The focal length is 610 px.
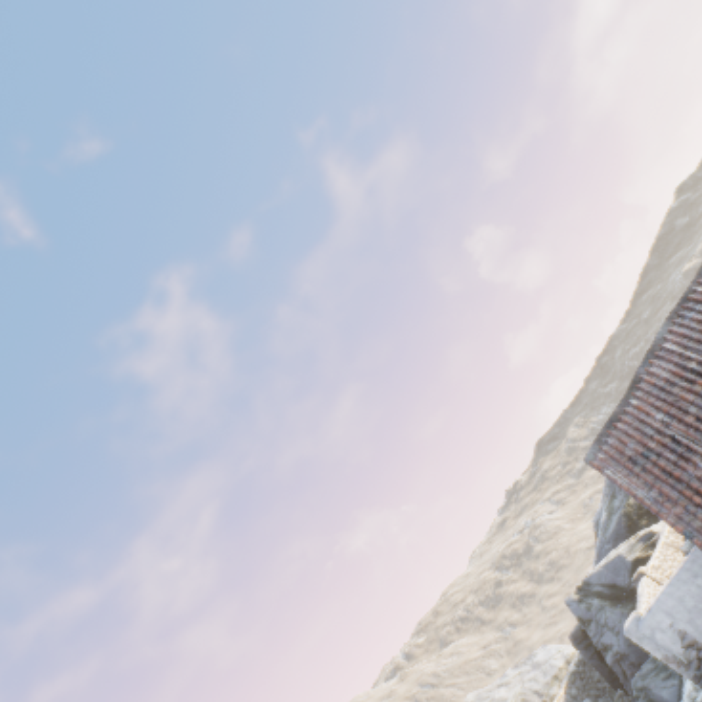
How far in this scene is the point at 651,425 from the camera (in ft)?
36.7

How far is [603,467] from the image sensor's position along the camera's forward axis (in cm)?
1187

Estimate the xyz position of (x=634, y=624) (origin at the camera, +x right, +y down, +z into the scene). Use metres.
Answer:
(7.55, 7.27, 14.97)

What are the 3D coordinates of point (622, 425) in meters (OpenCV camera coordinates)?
(5.67, 1.57, 11.91)

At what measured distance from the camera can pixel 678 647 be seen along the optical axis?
565 inches

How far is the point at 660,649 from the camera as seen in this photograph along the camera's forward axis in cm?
1456

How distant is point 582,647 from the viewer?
26.0 m

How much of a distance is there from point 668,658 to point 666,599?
1.54 metres

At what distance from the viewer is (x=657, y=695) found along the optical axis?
66.1 ft

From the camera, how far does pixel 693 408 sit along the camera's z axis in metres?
10.5

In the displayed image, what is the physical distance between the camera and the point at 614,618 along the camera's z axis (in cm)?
2318

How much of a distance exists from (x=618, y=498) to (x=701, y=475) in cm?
2178

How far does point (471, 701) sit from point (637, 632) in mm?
26505

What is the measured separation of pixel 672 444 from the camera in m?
10.5

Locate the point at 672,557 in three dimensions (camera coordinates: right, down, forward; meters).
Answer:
(12.42, 7.97, 21.64)
